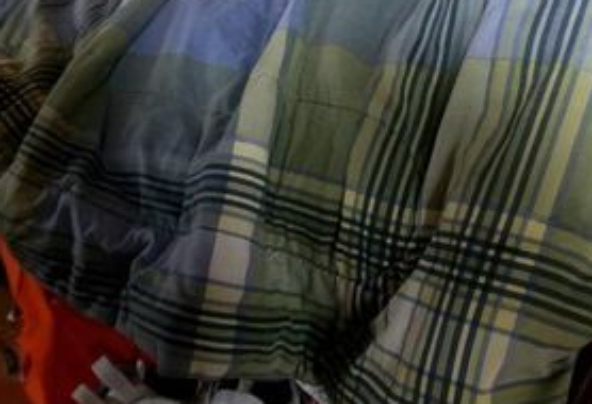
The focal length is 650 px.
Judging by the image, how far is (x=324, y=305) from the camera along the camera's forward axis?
76 centimetres

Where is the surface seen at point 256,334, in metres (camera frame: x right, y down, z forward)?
(-0.04, 0.15, 0.75)

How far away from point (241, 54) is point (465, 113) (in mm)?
341

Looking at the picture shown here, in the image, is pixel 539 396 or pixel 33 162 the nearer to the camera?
pixel 539 396

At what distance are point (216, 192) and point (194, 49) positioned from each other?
24 centimetres

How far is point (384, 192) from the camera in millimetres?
710

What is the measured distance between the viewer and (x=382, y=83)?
740 millimetres

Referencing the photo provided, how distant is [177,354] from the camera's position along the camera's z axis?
2.49 ft

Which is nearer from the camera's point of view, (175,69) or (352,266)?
(352,266)

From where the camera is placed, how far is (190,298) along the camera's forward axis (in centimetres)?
75

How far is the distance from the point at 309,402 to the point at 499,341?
43 cm

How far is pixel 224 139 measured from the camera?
2.53 feet

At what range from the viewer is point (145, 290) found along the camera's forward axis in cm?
80

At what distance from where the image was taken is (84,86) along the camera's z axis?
2.98ft

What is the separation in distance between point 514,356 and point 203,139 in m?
0.45

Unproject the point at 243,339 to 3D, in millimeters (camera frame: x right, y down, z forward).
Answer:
(-56, 153, 749)

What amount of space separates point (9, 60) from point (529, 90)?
814 mm

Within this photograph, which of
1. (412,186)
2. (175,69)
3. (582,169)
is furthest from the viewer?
(175,69)

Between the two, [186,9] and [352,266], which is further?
[186,9]

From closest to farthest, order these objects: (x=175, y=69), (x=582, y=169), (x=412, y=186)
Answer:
1. (x=582, y=169)
2. (x=412, y=186)
3. (x=175, y=69)

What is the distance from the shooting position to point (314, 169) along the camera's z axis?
0.76 m

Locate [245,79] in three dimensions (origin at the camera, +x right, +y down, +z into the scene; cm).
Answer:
(-6, -16, 85)

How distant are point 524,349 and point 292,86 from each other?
39 cm
